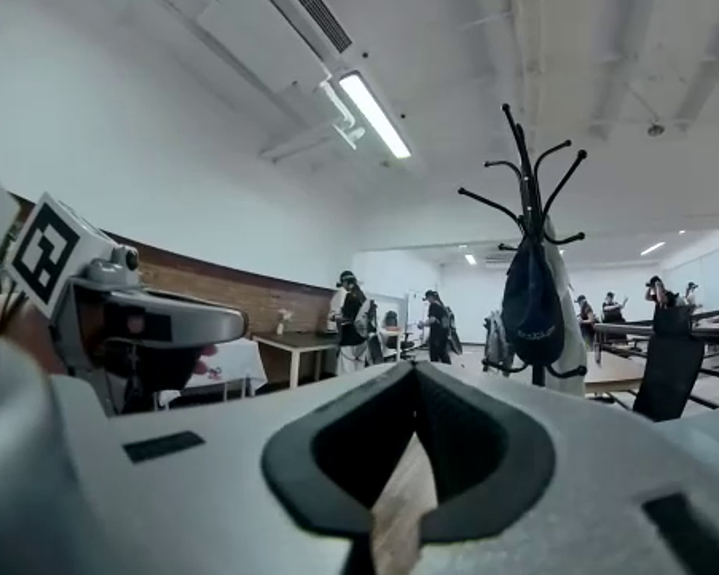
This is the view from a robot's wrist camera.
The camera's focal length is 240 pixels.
distance camera to the surface at (x=369, y=58): 1.7 m
distant one of the surface at (x=349, y=316), the surface at (x=488, y=305): the surface at (x=488, y=305)
the surface at (x=493, y=61) z-depth: 1.4 m
the surface at (x=493, y=61)–the surface at (x=286, y=188) distance: 2.9 m
the surface at (x=235, y=274) z distance from camera: 2.7 m
